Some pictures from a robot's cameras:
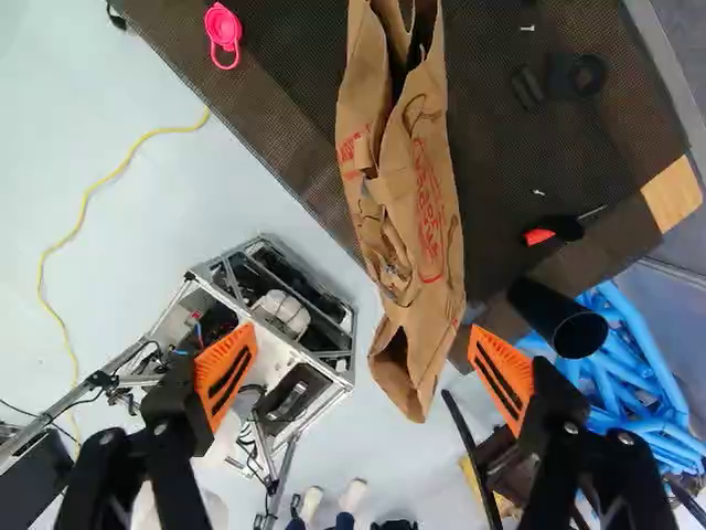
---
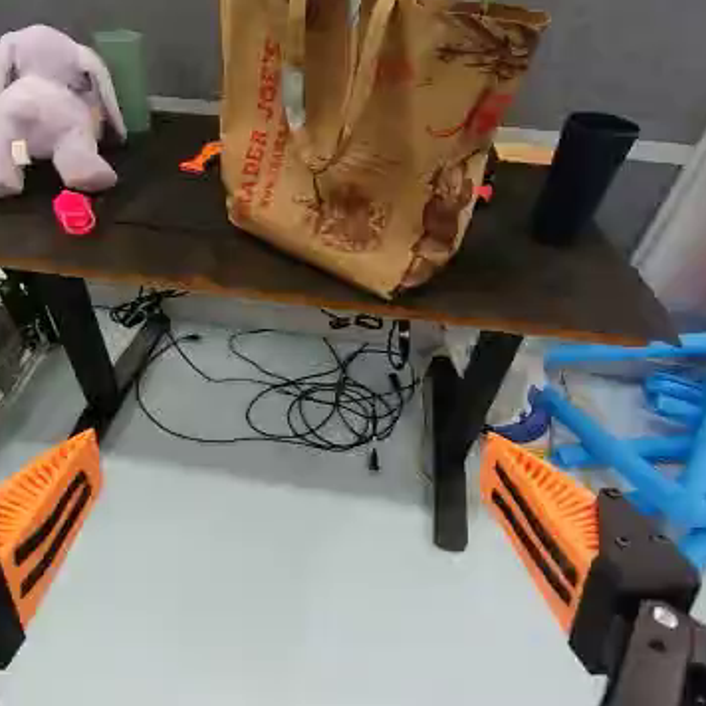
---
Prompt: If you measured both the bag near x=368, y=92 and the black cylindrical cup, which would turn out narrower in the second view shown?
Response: the black cylindrical cup

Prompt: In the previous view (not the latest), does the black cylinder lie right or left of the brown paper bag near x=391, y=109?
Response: right

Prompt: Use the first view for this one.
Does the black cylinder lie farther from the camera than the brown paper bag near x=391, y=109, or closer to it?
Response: farther

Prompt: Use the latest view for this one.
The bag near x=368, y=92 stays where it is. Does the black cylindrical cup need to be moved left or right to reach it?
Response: left

